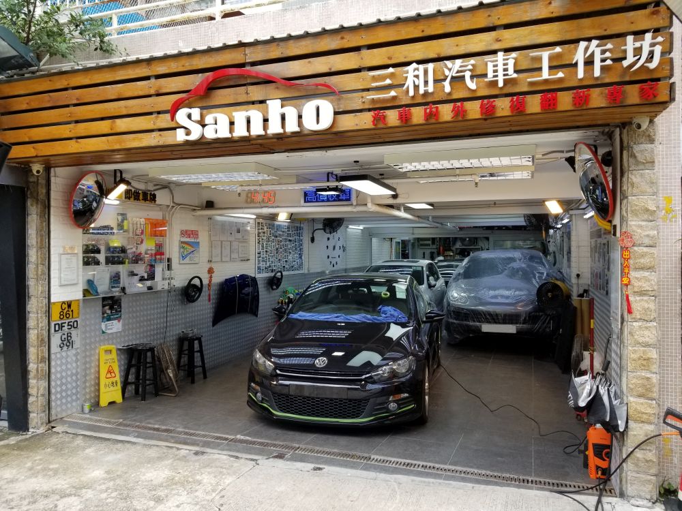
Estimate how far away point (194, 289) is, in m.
6.89
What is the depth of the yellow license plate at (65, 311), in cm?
513.4
